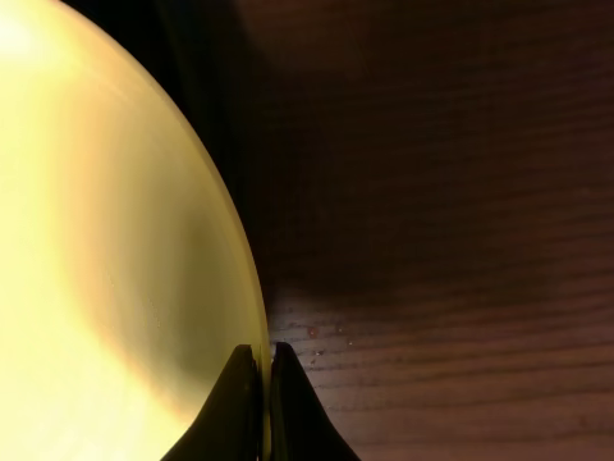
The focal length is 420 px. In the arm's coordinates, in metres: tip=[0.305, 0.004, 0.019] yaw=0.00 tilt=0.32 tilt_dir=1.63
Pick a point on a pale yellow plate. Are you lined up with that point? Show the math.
Pale yellow plate: pixel (33, 164)
Where the gripper would land: (260, 328)
Error right in the picture ≈ -0.059 m
Error up in the picture ≈ 0.050 m
Picture right, in the arm's axes = (cos(yaw), sin(yaw)) = (cos(0.00), sin(0.00)) = (1.000, 0.000)
Picture up, in the arm's axes = (-sin(yaw), cos(yaw)) = (0.000, 1.000)
Move = error right × picture right + error up × picture up = -0.059 × (1.000, 0.000) + 0.050 × (0.000, 1.000) = (-0.059, 0.050) m
Target = tip + move = (0.305, 0.004) + (-0.059, 0.050) = (0.246, 0.054) m
Distance to move = √((-0.059)² + 0.050²) = 0.077 m
Lined up (within 0.02 m)? 0.077 ≥ 0.02, so no
